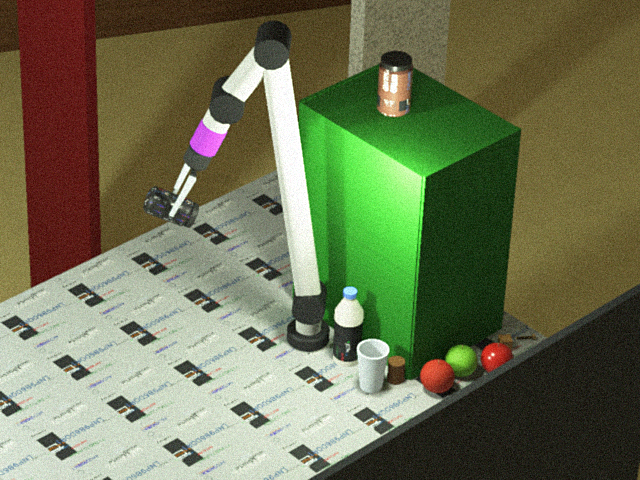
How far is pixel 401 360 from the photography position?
17.531 feet

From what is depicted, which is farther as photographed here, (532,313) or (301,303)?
(532,313)

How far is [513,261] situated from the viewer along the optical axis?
24.237 feet

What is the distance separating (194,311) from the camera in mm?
5558

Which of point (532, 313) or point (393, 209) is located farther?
point (532, 313)

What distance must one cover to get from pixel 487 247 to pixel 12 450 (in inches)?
45.76

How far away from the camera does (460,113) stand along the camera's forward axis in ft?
17.263

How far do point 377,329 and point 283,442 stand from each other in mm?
383

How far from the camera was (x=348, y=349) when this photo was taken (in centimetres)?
537.4

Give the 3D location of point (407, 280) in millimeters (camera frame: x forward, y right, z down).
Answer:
(5228, 195, 90)

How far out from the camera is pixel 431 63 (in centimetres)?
742.2

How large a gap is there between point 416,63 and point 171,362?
2235 mm

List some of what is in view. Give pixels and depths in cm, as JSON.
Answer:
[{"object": "cylinder", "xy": [395, 370], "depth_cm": 533.2}]

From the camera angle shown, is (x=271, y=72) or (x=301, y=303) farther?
(x=301, y=303)

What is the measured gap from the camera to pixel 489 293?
543.4 cm

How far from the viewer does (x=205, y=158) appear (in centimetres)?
519.5

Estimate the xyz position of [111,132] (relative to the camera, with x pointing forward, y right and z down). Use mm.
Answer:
(7919, -704, -363)

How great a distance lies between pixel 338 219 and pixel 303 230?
4.14 inches
